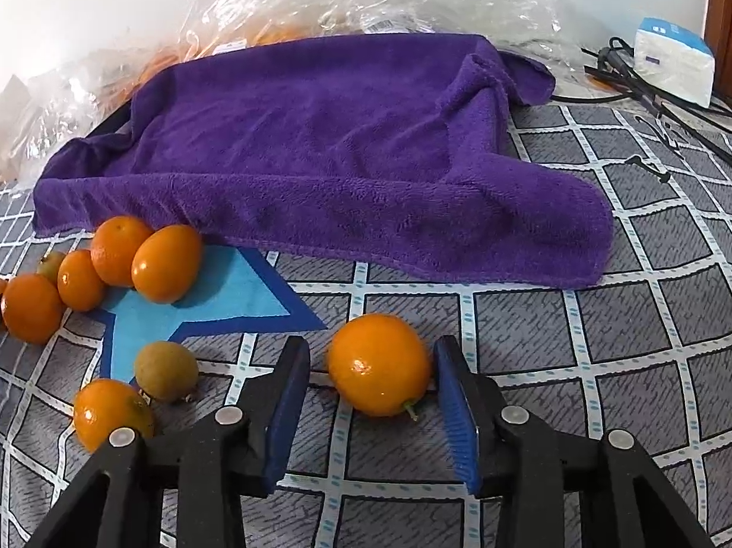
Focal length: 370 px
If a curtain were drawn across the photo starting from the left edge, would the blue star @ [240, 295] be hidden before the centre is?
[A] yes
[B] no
A
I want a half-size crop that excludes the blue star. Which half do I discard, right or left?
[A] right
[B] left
B
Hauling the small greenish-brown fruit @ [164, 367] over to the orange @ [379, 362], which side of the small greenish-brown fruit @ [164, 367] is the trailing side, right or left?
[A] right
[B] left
B
